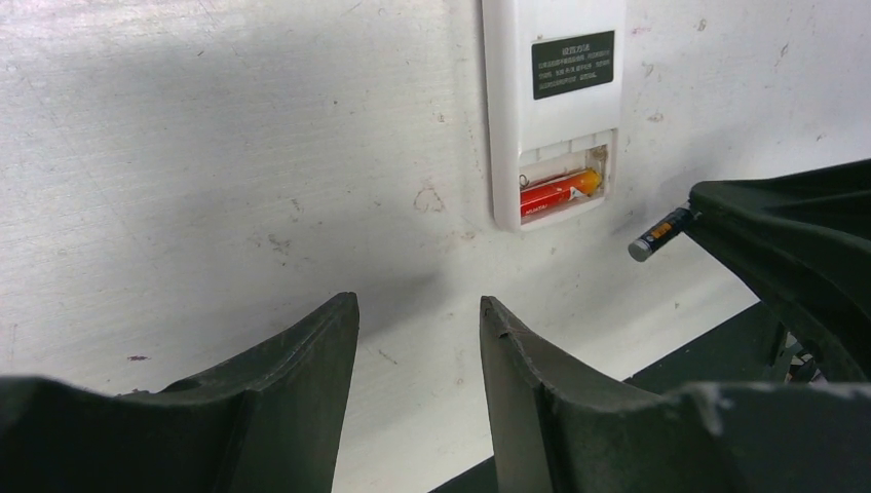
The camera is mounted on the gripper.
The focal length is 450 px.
Is the dark battery near (670, 226) in the direction the gripper goes when it moves left in the camera image?
no

If the robot kept only the right half of the image, would the dark battery near (670, 226) still be visible?
yes

Would cropping away the right half of this picture keep the reddish battery near (572, 187) in view?
no

Suppose a robot must pull the reddish battery near (572, 187), not push it, so it lines up with the image centre. Which side of the reddish battery near (572, 187) should the gripper hold, left or right?
left

